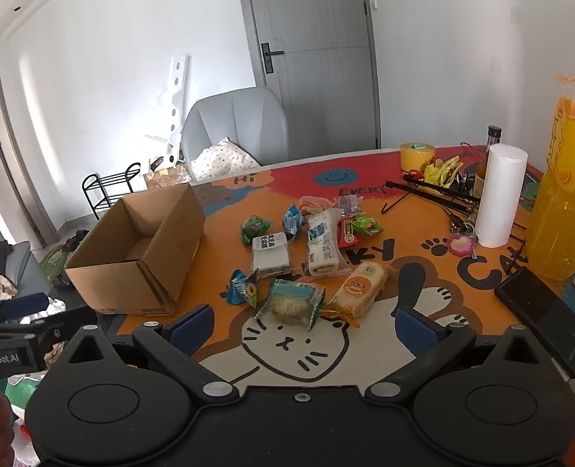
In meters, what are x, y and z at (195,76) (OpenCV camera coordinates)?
(-0.691, -1.160, 1.808)

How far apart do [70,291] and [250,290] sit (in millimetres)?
403

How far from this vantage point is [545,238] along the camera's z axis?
0.855 feet

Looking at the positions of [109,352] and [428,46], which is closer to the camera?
[109,352]

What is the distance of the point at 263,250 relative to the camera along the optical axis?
41.3 cm

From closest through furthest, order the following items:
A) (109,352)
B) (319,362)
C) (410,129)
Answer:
1. (109,352)
2. (319,362)
3. (410,129)

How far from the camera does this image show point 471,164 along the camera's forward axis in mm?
586

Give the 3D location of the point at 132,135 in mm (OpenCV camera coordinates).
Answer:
(-1293, -812, 2022)

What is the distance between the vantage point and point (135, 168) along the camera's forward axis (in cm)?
198.8

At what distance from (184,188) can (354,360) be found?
0.367 meters

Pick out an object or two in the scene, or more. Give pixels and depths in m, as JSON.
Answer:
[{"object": "green-edged wafer pack", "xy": [292, 304], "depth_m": 0.321}, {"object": "orange biscuit pack", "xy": [360, 288], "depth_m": 0.316}, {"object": "white paper roll", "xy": [499, 197], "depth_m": 0.306}]

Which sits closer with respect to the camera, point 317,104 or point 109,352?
point 109,352

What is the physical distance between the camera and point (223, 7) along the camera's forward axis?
59.83 inches

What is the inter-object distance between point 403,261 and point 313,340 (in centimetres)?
17.0

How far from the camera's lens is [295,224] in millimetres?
441

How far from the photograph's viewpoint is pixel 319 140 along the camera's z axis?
2153 millimetres

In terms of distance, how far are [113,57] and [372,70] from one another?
2.037m

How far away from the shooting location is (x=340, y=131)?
2111mm
